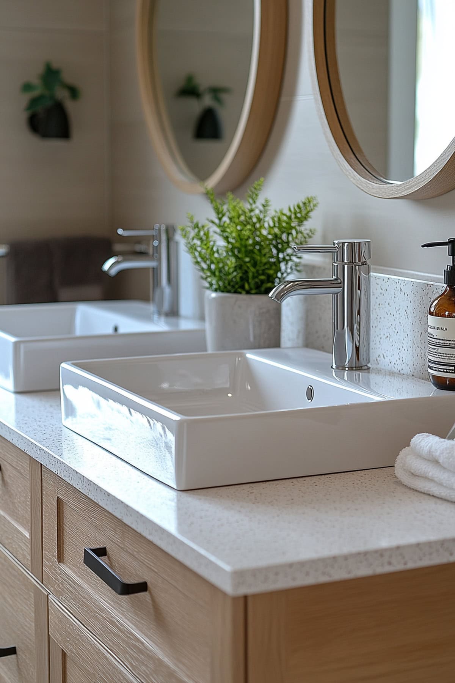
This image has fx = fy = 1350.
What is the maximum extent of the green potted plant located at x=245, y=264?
It's about 0.29 meters long.

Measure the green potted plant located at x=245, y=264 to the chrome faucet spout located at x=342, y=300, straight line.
Approximately 0.26 meters.

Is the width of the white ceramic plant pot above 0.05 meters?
Yep.

